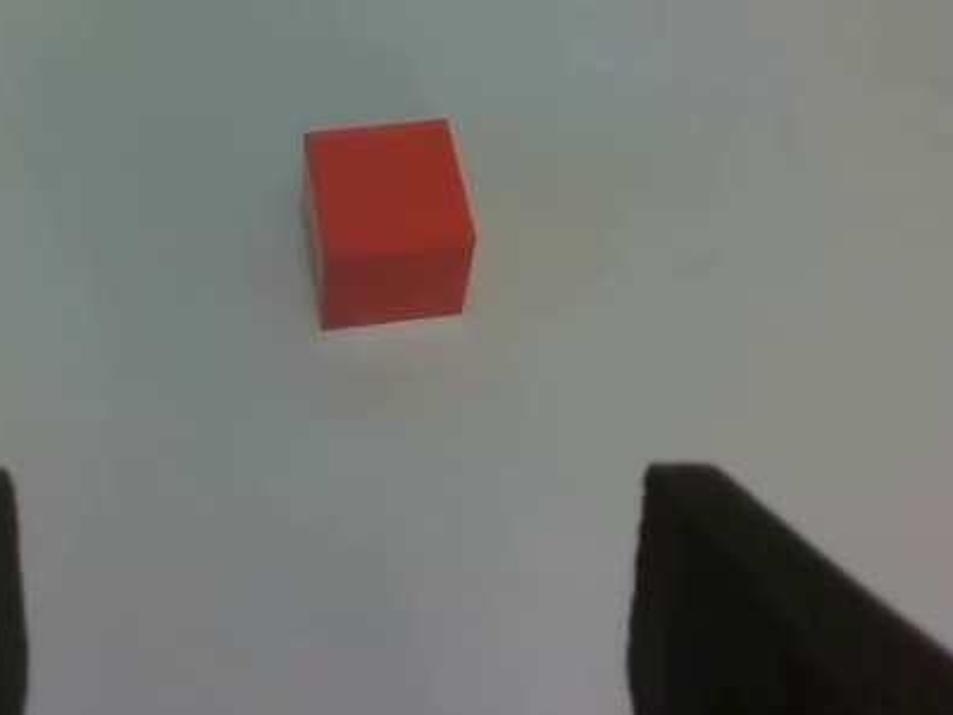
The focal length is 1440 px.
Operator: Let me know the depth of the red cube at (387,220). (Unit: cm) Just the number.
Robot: 35.3
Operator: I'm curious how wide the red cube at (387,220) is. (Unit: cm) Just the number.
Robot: 4.0
